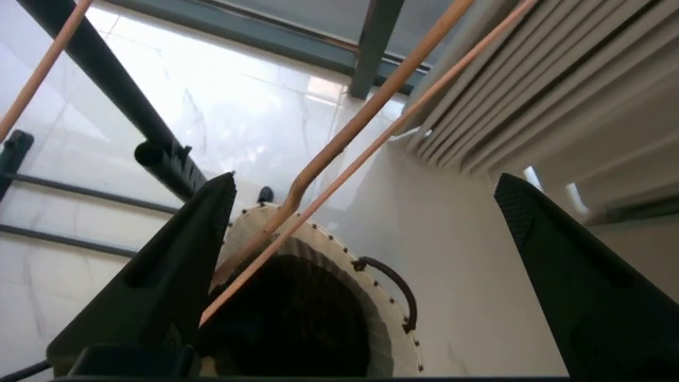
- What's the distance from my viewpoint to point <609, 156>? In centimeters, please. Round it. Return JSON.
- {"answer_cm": 94}
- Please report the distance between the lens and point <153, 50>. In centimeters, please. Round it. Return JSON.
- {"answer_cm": 112}
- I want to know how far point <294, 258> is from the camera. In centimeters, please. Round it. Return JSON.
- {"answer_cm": 87}
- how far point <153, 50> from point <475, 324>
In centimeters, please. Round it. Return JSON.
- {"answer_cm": 137}
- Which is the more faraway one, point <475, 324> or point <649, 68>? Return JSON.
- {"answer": "point <475, 324>"}
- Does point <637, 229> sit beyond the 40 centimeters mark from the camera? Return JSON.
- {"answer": true}
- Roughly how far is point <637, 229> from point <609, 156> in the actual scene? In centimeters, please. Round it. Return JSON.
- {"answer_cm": 26}
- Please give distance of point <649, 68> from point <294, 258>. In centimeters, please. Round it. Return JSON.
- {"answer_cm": 86}
